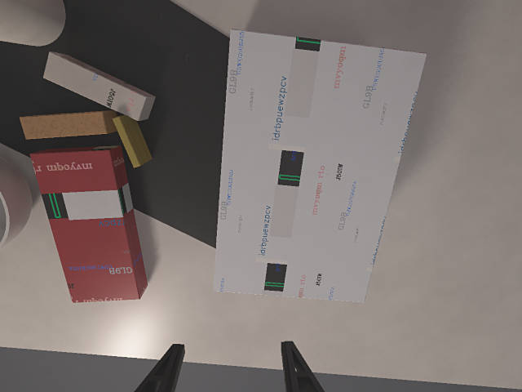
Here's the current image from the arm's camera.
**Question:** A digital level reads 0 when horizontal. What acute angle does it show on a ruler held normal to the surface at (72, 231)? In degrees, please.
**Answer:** About 90 deg

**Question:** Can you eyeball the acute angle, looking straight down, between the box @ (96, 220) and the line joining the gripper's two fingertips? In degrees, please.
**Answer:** About 88 deg

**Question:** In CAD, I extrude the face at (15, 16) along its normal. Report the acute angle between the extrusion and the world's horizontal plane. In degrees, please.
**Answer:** About 2 deg

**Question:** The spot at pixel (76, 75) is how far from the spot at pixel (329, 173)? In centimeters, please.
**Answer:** About 25.8 centimeters

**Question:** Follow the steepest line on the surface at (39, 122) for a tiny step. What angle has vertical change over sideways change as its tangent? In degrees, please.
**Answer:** About 0 deg

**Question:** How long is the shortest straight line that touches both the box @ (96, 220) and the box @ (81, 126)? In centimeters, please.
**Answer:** About 1.5 centimeters

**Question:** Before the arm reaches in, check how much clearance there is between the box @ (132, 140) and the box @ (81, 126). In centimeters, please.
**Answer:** About 1.1 centimeters

